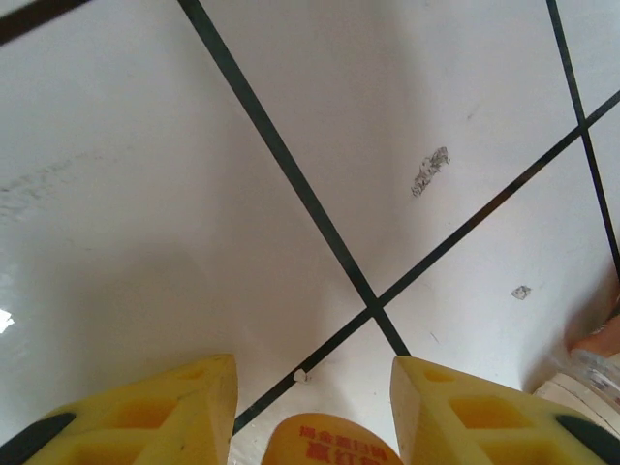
the spot at (316, 173) camera distance = 98 millimetres
the spot at (251, 150) → the spot at (287, 340) length = 51 millimetres
point-to-point distance the spot at (419, 22)–the spot at (535, 93) = 50 millimetres
sensor-to-spot at (333, 47) distance = 94 millimetres
the spot at (419, 22) observed depth = 102 millimetres
3D distance between the spot at (316, 173) and the spot at (333, 47) = 31 millimetres
depth of the spot at (287, 340) = 104 millimetres
